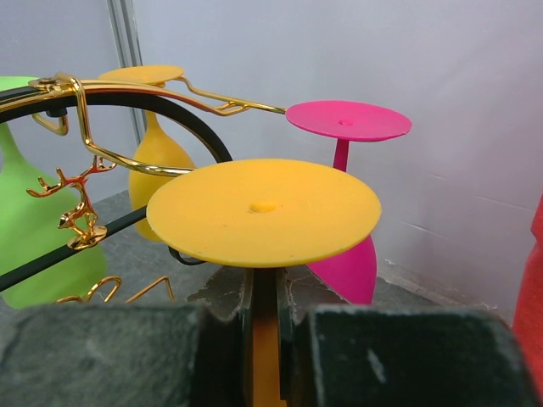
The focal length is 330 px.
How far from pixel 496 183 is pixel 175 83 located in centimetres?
53.4

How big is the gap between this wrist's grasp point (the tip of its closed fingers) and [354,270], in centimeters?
10.3

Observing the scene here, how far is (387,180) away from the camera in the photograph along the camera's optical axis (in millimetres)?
406

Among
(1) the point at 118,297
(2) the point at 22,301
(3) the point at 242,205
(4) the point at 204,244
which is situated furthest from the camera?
(1) the point at 118,297

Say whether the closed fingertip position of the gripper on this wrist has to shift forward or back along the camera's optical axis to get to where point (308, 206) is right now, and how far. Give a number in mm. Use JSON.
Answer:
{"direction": "back", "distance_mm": 42}

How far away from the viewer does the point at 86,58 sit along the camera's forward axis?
604 millimetres

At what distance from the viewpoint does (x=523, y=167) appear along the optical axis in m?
0.31

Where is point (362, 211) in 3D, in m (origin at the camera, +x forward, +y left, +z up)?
(0.102, -0.028, -0.002)

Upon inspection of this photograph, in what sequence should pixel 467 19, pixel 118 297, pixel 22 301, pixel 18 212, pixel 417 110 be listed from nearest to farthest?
1. pixel 18 212
2. pixel 22 301
3. pixel 467 19
4. pixel 417 110
5. pixel 118 297

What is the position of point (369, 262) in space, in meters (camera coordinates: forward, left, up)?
(0.238, -0.071, -0.042)

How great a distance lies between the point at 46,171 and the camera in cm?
61.2

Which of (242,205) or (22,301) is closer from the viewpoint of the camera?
(242,205)

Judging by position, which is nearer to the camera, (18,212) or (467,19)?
(18,212)

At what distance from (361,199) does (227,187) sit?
0.05 m

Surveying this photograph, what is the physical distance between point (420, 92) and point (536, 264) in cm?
24.7

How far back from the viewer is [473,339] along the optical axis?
32mm

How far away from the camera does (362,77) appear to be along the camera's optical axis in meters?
0.38

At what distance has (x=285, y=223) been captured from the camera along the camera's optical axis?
0.10 metres

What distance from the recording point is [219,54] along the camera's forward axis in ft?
1.67

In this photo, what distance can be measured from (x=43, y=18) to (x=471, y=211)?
0.69 metres

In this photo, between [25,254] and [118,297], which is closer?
[25,254]

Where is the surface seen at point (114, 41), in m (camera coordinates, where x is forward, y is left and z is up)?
(0.633, 0.302, 0.314)

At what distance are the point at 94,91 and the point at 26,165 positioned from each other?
0.394ft

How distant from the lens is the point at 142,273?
0.46m

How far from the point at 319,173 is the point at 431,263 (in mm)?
344

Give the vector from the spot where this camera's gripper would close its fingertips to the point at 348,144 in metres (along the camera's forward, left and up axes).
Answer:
(0.050, -0.048, 0.053)

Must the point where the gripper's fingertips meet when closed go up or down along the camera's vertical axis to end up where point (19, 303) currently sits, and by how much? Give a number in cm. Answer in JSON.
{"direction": "down", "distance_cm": 6.1}
